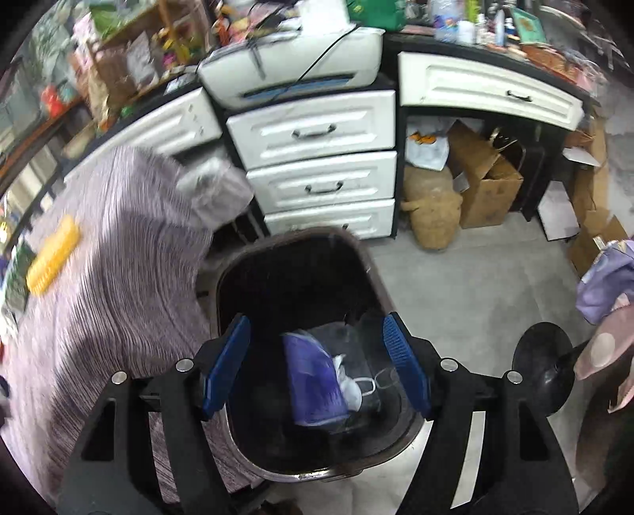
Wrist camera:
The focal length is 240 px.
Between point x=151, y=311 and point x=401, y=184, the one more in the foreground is point x=151, y=311.
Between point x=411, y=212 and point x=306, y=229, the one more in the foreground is point x=306, y=229.
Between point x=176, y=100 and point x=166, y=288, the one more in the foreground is point x=166, y=288.
